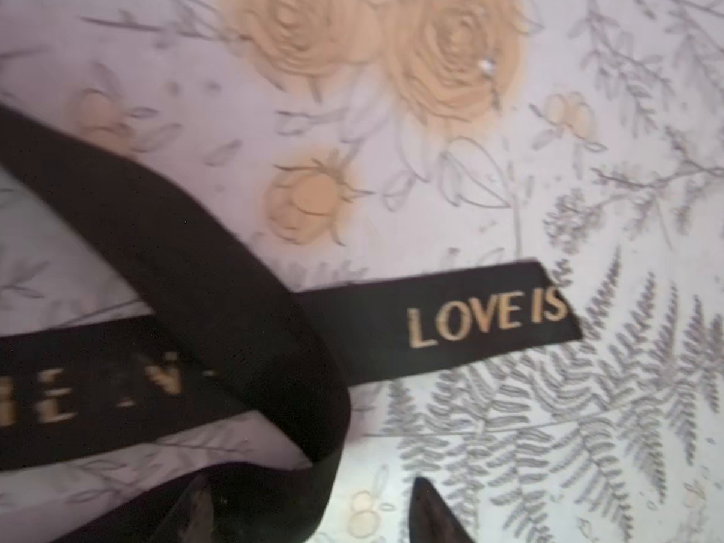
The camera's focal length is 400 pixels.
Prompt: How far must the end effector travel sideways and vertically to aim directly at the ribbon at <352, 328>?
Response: 11 millimeters right, 29 millimeters up

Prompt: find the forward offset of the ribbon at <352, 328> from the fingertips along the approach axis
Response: 24 millimeters

